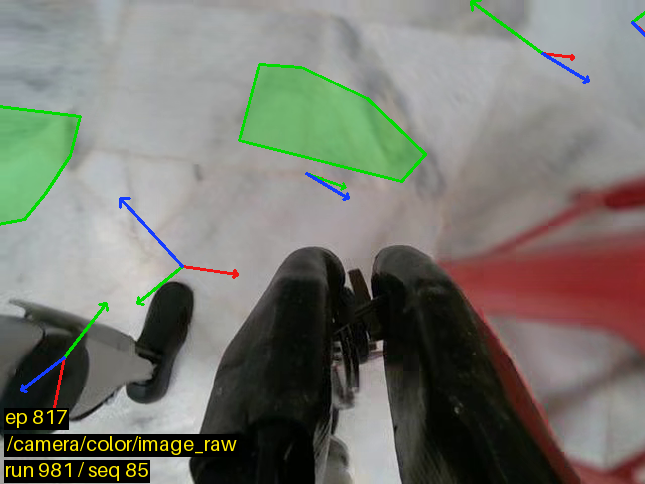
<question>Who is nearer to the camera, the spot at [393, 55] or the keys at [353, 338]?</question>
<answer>the keys at [353, 338]</answer>
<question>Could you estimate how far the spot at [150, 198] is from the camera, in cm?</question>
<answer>roughly 72.3 cm</answer>
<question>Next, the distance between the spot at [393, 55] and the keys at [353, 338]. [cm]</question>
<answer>roughly 77.6 cm</answer>
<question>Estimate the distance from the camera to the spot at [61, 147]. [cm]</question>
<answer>roughly 74.0 cm</answer>
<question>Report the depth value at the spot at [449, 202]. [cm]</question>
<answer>roughly 71.6 cm</answer>
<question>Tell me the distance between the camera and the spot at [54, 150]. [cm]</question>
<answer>roughly 73.9 cm</answer>
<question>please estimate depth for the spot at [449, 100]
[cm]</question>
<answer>roughly 74.4 cm</answer>
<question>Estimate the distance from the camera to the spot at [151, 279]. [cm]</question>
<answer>roughly 70.2 cm</answer>
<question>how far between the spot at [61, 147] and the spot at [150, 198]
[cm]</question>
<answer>roughly 19.7 cm</answer>
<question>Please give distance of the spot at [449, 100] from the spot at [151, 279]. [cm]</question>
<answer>roughly 62.7 cm</answer>
